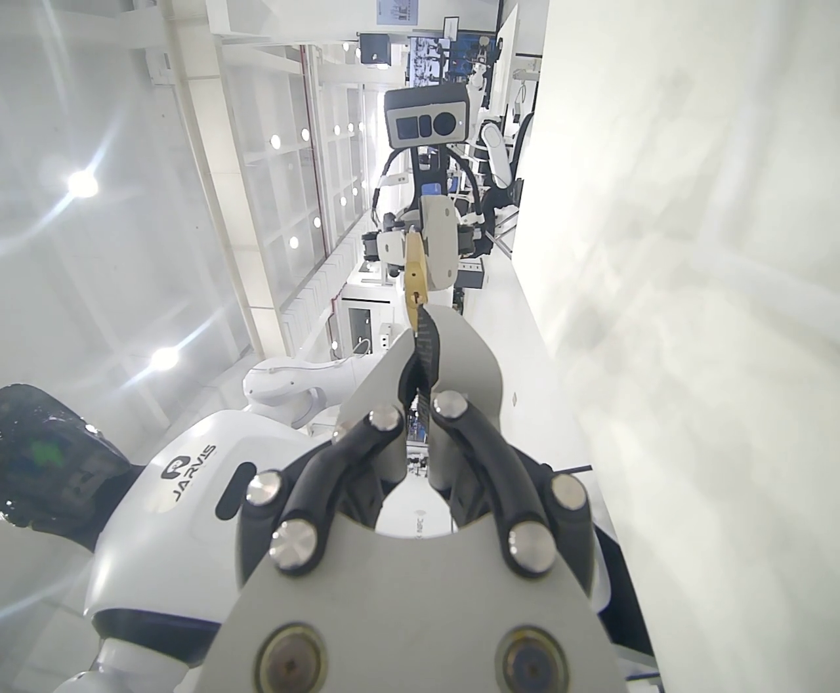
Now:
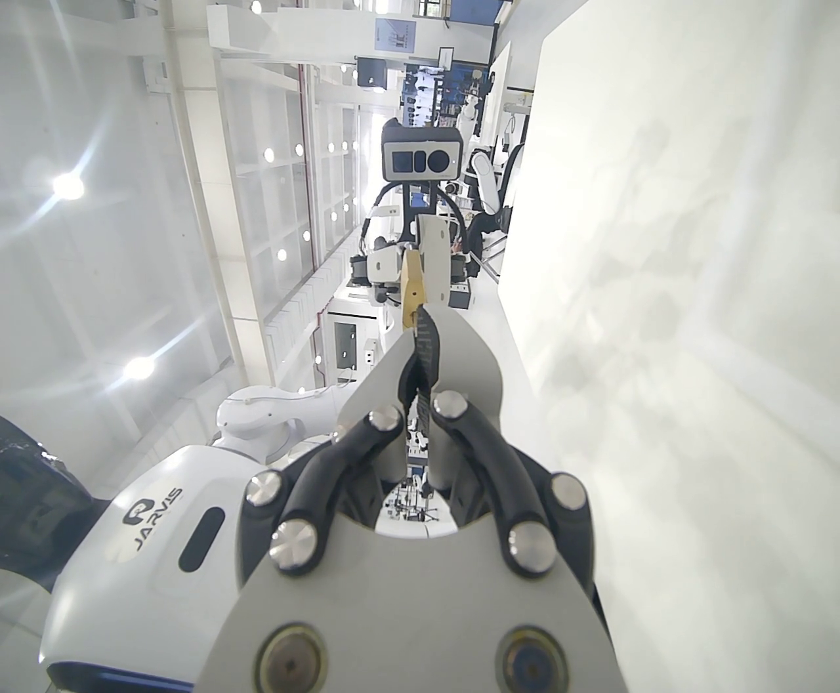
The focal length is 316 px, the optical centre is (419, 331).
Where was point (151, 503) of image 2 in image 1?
[187, 459]
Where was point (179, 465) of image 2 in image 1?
[211, 427]
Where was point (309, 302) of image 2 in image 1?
[323, 289]
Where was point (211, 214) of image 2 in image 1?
[223, 205]
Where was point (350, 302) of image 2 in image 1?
[363, 287]
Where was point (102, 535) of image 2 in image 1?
[142, 491]
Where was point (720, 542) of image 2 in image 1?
[738, 466]
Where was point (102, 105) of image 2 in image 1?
[110, 100]
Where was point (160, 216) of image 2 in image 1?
[173, 208]
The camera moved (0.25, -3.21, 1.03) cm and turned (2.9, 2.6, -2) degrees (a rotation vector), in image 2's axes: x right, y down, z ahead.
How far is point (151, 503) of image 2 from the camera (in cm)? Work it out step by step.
Match in image 1: (187, 459)
Lens distortion: too large to triangulate
Depth ≈ 33.6 cm
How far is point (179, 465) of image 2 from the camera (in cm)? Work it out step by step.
Match in image 1: (211, 427)
Lens distortion: too large to triangulate
Depth ≈ 38.9 cm
